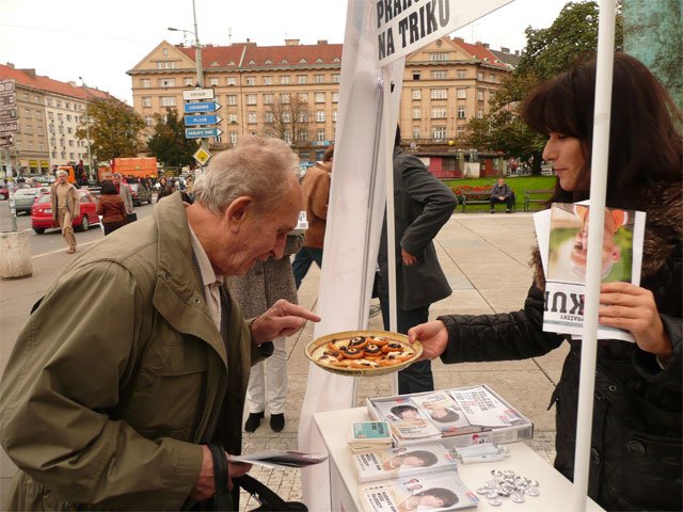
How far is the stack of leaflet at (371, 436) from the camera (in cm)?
163.5
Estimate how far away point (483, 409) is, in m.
1.873
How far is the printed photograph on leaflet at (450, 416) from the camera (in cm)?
184.7
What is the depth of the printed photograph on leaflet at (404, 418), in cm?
181.1
